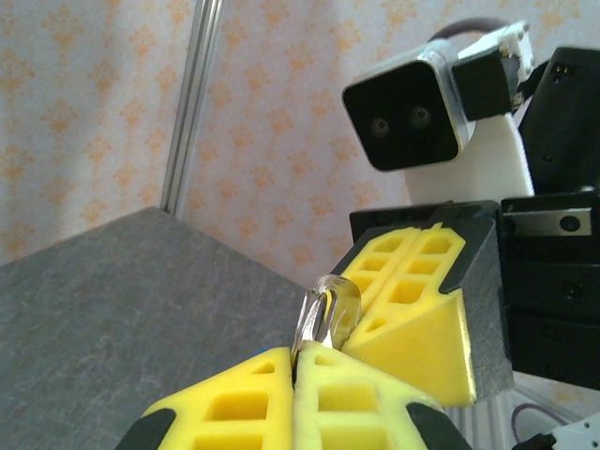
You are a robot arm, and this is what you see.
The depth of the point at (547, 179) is 183 mm.
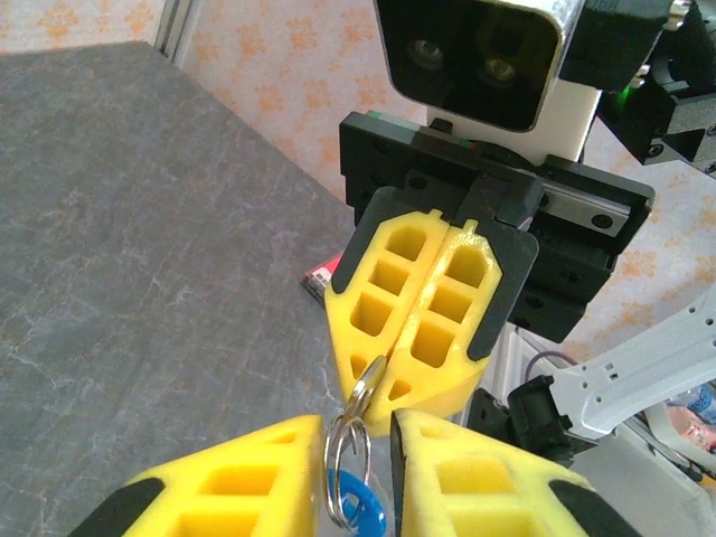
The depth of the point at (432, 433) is 80 mm.
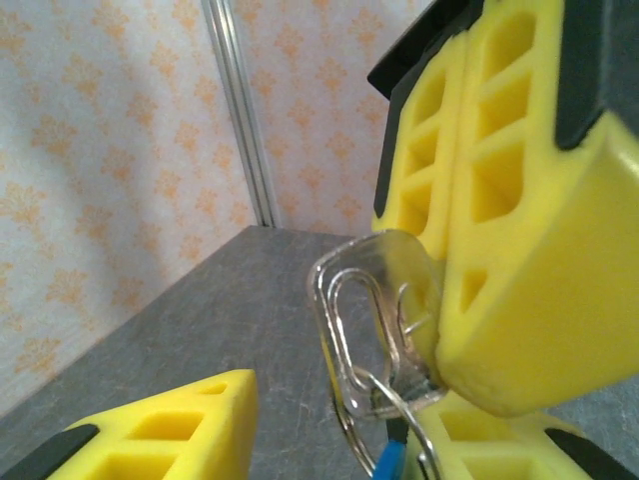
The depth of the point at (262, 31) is 690 mm.
